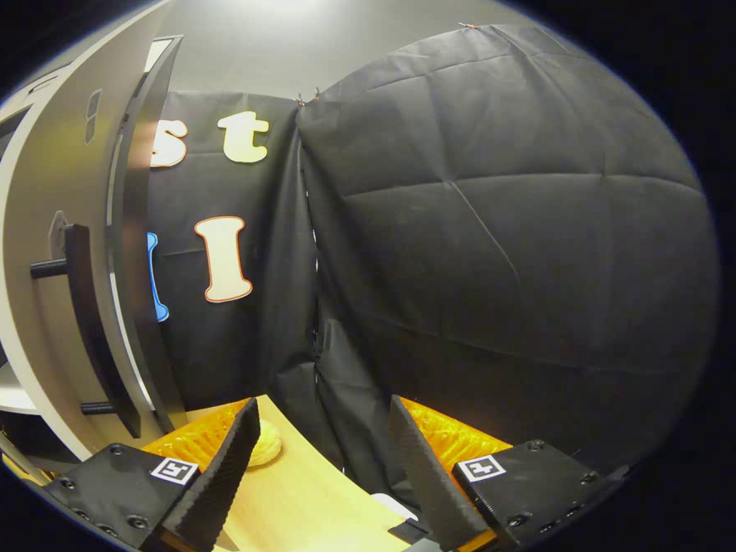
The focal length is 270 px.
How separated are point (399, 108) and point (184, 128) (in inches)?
25.79

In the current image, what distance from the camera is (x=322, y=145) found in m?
0.76

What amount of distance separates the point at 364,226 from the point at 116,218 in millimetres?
571

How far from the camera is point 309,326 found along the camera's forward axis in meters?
0.88

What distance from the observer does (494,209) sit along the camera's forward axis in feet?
1.43

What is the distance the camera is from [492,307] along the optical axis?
0.46 m

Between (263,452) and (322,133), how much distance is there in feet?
3.39

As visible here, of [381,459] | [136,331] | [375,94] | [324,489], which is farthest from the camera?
[381,459]

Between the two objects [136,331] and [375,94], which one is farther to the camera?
[375,94]

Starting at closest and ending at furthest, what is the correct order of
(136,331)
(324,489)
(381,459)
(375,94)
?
(136,331) → (324,489) → (375,94) → (381,459)

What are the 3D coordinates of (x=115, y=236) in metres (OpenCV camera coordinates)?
(-0.267, -0.056, 0.187)

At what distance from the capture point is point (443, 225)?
1.695ft

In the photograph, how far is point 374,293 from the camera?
72.3cm

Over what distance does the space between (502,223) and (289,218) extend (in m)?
0.68

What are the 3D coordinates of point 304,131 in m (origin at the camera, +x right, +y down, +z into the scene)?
(-0.206, -0.611, 0.828)

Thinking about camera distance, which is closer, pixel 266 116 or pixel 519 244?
pixel 519 244

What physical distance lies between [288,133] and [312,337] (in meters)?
0.88

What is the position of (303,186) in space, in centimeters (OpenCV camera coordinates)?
(-21.6, -36.6, 87.6)

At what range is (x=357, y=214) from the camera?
0.69 metres

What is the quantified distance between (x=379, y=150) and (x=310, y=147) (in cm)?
33.1

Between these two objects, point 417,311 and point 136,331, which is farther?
point 417,311

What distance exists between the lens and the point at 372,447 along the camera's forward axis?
0.79 meters

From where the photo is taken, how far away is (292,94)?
2.857ft
